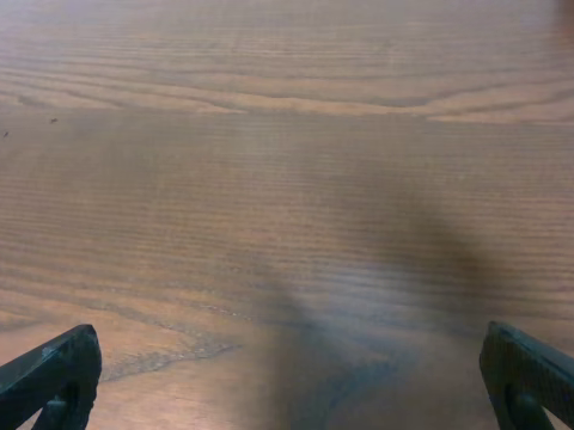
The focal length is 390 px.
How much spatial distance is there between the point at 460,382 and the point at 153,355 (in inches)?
5.89

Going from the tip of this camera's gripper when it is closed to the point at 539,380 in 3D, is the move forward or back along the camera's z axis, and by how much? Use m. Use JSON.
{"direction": "back", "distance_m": 0.020}

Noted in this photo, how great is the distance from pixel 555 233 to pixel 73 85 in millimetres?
380

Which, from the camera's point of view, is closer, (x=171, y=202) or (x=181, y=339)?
(x=181, y=339)

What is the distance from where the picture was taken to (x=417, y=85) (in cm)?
30.4

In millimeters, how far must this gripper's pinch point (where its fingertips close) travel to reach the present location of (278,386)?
101

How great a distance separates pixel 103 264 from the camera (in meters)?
0.229

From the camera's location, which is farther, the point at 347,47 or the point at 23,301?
the point at 347,47

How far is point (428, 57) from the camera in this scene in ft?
1.064

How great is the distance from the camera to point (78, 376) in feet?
0.284

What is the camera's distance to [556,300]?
0.198 meters

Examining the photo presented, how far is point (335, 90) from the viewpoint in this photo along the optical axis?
307 mm

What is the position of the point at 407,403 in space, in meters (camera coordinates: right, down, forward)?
(0.055, 0.086, 0.176)

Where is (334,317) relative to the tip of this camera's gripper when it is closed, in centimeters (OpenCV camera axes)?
(2.5, 1.9, 10.7)

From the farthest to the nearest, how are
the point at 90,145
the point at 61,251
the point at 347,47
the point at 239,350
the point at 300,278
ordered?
the point at 347,47
the point at 90,145
the point at 61,251
the point at 300,278
the point at 239,350

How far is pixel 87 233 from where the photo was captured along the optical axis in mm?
243

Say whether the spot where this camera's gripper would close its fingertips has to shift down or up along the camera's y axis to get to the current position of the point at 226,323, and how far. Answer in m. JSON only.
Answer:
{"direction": "down", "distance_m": 0.022}

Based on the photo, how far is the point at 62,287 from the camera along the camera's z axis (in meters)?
0.222

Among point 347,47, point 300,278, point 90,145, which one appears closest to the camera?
point 300,278

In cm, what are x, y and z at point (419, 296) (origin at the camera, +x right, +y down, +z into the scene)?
(7.0, 4.3, 20.4)

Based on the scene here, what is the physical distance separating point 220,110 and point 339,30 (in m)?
0.145

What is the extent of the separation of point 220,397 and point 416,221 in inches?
5.70

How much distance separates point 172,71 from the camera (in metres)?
0.338

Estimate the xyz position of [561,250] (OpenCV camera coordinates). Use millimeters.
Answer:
(153, 20, 215)

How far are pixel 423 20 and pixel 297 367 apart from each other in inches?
12.97
